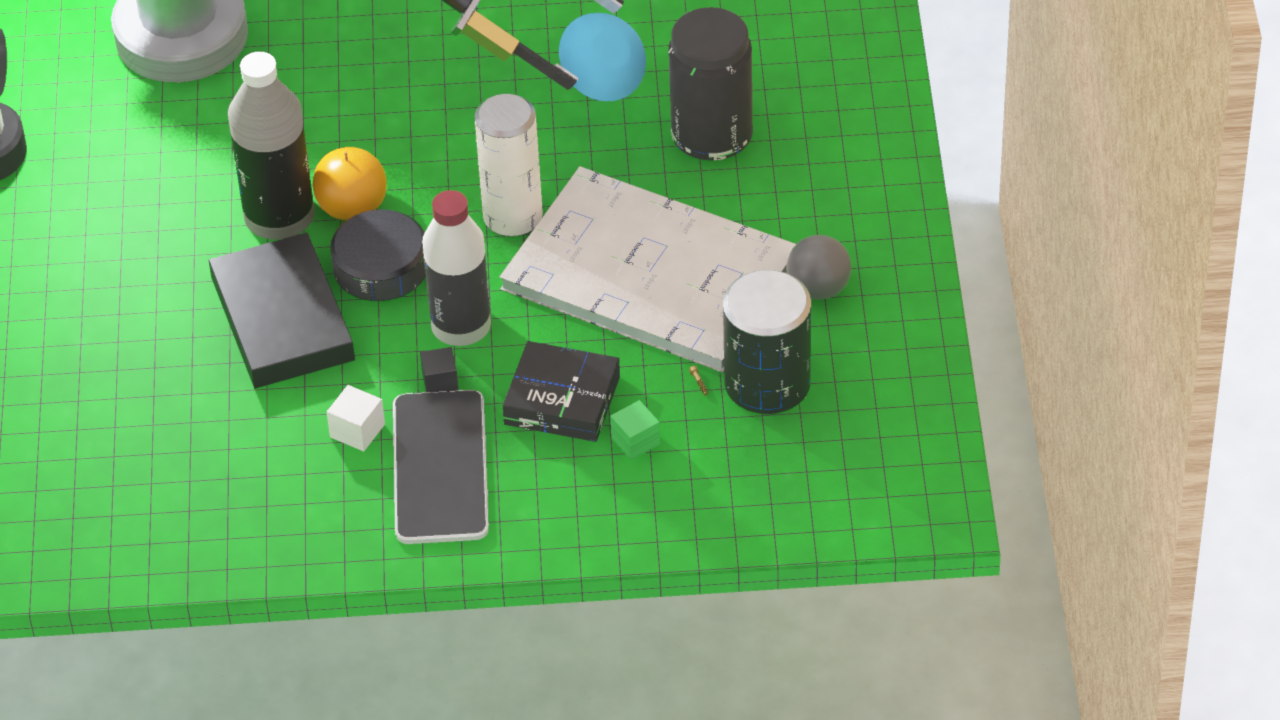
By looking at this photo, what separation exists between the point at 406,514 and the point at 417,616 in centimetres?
81.0

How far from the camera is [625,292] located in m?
3.52

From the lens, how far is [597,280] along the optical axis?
353.1 cm

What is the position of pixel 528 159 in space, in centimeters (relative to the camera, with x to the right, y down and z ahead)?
(-9.7, -17.5, 352.2)

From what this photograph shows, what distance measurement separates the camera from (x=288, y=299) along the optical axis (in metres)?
3.51

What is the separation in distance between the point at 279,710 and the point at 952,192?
100.6 centimetres

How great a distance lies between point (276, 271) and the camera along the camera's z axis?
11.603ft

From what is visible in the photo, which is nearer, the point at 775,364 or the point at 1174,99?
the point at 1174,99

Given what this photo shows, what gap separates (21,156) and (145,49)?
15.6 centimetres

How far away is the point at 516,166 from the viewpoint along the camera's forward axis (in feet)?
11.55

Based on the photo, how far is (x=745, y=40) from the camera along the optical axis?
140.19 inches

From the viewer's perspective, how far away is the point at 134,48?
12.184 feet

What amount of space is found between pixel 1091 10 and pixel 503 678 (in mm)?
966

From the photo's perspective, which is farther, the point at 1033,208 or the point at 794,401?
the point at 1033,208

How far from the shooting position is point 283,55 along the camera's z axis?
3750 millimetres

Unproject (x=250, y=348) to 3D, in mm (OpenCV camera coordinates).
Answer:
(-336, -10, 3478)

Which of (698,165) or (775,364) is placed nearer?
(775,364)
